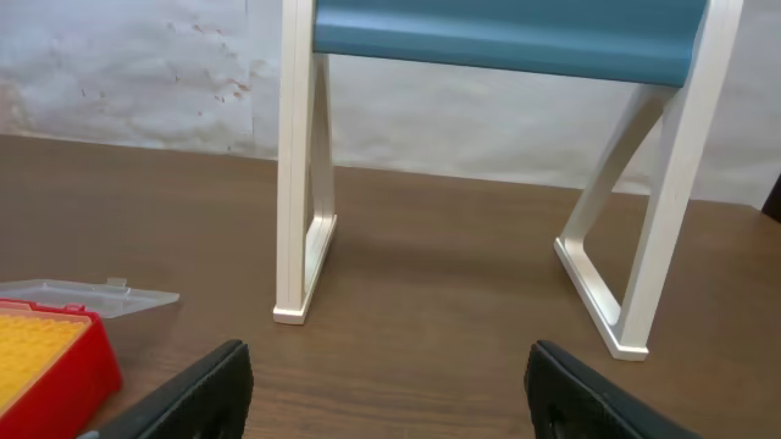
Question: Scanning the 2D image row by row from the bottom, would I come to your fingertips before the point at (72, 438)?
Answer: No.

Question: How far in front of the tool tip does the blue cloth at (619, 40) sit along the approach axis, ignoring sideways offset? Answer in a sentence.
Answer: Along the tool axis, the blue cloth at (619, 40) sits beyond the tool tip by 22.6 centimetres.

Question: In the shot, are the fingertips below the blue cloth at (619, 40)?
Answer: Yes.

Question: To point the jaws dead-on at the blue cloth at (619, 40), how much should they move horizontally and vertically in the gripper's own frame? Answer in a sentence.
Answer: The alignment correction needed for the blue cloth at (619, 40) in the tool frame is 15.1 centimetres right and 5.8 centimetres up.

